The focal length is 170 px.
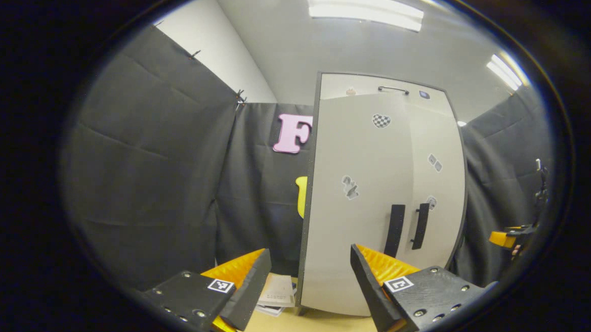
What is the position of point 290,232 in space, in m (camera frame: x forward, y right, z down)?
(0.925, -0.038, 0.469)

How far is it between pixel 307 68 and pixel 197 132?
6.555 ft

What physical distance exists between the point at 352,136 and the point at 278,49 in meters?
2.144

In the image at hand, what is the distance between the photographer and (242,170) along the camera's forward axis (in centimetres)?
103.2

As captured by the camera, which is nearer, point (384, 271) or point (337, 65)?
point (384, 271)

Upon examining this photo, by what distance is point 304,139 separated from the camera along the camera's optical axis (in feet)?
3.719

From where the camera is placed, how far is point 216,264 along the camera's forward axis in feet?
2.623

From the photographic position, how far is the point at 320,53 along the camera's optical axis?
64.80 inches

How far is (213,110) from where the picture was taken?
38.44 inches

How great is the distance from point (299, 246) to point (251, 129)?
982 mm

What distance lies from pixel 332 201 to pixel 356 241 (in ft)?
0.429

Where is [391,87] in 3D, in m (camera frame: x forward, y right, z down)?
(0.441, 0.339, -0.324)

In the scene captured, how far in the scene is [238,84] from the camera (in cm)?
157.1

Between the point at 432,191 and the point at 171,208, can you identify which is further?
the point at 171,208

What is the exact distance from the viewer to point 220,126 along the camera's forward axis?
104.8cm

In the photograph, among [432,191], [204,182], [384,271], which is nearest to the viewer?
[384,271]

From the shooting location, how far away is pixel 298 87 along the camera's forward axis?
256.3 centimetres

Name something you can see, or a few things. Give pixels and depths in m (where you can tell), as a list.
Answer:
- table (306, 331)
- tall pale cabinet (366, 186): 0.356 m
